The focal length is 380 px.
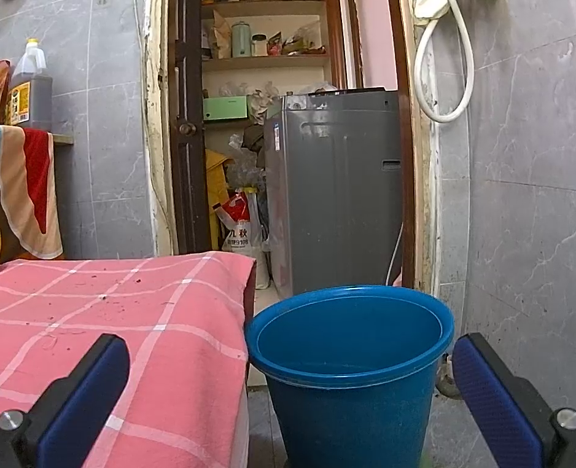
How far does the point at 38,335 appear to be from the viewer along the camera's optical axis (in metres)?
0.258

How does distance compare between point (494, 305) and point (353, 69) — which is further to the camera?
point (353, 69)

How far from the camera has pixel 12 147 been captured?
22.51 inches

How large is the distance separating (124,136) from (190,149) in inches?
32.37

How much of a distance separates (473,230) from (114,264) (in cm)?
89.1

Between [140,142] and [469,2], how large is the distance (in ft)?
3.113

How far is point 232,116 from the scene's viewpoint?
6.408 ft

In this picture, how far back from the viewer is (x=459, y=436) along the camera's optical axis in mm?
727

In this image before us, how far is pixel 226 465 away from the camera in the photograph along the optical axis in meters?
0.204

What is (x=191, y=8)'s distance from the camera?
1.572 meters

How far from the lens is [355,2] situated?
1843mm

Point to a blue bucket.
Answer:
(349, 393)

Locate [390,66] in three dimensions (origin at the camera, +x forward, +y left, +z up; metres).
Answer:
(1.508, -0.455, 0.738)

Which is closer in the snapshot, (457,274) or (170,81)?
(170,81)

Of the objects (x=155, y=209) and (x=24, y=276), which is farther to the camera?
(x=155, y=209)

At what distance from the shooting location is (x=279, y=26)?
6.894ft

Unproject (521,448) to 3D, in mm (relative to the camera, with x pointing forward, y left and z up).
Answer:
(62, -52, -48)

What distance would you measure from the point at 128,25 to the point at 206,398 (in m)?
0.947
